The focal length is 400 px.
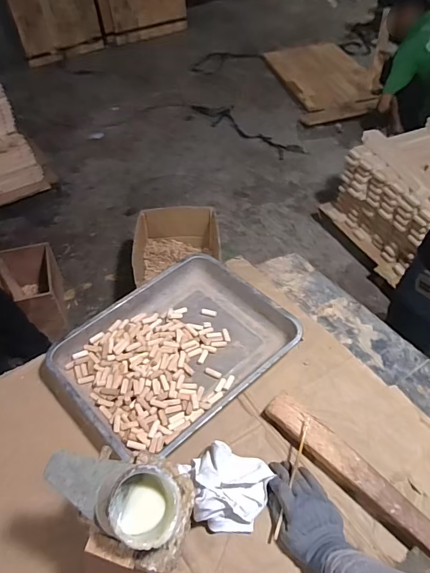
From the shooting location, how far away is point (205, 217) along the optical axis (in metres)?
1.856

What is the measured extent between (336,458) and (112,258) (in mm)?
1631

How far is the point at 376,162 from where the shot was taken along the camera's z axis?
1734 millimetres

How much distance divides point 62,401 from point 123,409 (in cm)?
11.2

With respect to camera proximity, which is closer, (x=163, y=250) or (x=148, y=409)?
(x=148, y=409)

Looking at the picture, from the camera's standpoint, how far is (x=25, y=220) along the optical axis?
2.069 m

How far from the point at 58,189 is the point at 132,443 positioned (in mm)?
1896

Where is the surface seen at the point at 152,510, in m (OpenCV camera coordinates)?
(-0.072, 0.256, 0.414)

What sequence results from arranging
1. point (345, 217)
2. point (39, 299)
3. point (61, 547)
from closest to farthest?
point (61, 547), point (39, 299), point (345, 217)

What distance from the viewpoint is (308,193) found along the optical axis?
2.312 meters

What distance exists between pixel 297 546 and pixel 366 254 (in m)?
1.605

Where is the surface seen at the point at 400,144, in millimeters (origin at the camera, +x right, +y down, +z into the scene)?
(767, -575, 1865)

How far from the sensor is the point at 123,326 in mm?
738

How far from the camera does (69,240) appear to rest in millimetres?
2102

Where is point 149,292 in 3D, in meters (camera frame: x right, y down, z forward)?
(-0.134, 0.015, 0.796)

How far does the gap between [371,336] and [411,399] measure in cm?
13.6

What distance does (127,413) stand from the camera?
0.621 meters

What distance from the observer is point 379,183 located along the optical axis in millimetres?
1721

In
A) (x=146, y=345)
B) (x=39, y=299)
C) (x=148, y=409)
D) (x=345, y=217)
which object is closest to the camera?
(x=148, y=409)

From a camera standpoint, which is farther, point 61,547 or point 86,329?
point 86,329

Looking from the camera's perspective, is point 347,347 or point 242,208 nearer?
point 347,347

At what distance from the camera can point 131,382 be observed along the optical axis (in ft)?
2.147

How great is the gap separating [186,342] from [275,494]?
30.6 cm
